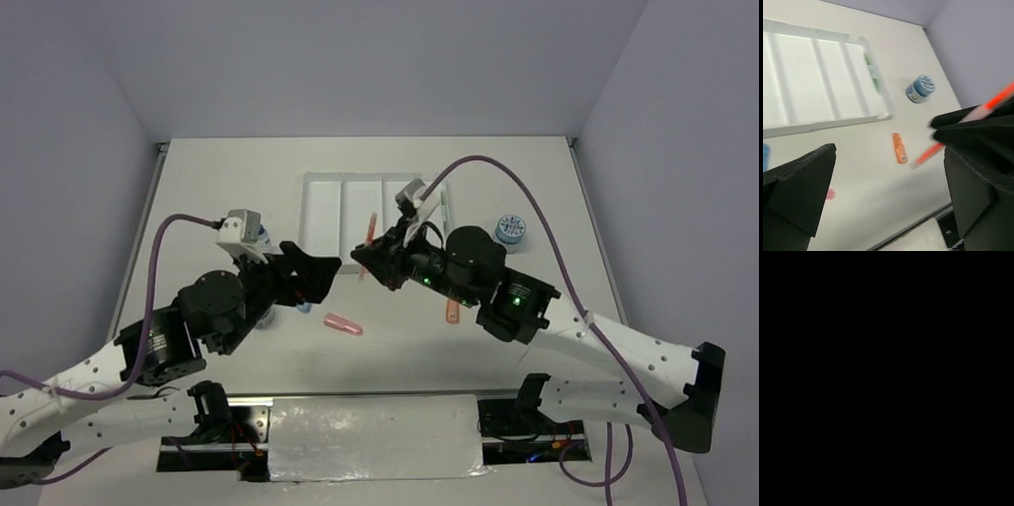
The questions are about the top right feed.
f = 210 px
Along the gripper's pointing direction, how far is the fingertip plane from the tray at pixel column 808, row 125?
1) 38.7 cm
2) 18.3 cm
3) 81.9 cm
4) 8.7 cm
2) 18.3 cm
Gripper needs to go left or right to reach the tray at pixel column 808, row 125?
1) right
2) left
2) left
